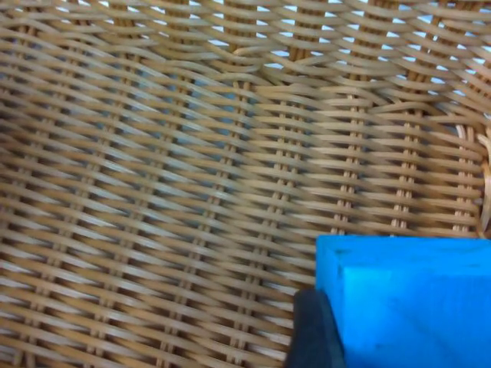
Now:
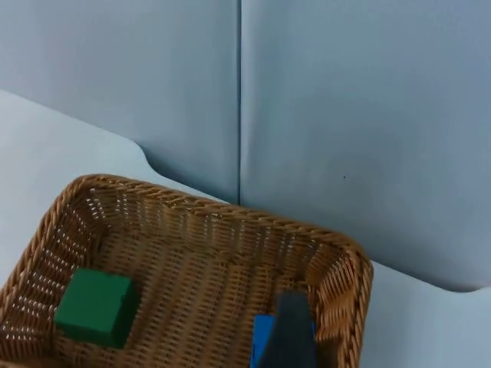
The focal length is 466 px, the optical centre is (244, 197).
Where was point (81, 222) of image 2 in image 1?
out of view
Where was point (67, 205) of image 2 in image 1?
out of view
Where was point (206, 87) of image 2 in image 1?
out of view
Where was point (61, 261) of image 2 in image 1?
out of view
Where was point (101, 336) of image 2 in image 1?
out of view
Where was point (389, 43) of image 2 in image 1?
out of view
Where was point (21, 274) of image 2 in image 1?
out of view
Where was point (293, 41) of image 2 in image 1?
out of view
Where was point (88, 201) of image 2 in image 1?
out of view
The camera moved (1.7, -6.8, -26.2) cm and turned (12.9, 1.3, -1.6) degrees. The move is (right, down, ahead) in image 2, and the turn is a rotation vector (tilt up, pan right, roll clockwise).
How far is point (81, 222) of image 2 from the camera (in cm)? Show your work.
Same point in image 1: out of view, so can't triangulate
Depth ≈ 45.4 cm
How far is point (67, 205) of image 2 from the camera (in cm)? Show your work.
Same point in image 1: out of view, so can't triangulate
Depth ≈ 43.2 cm
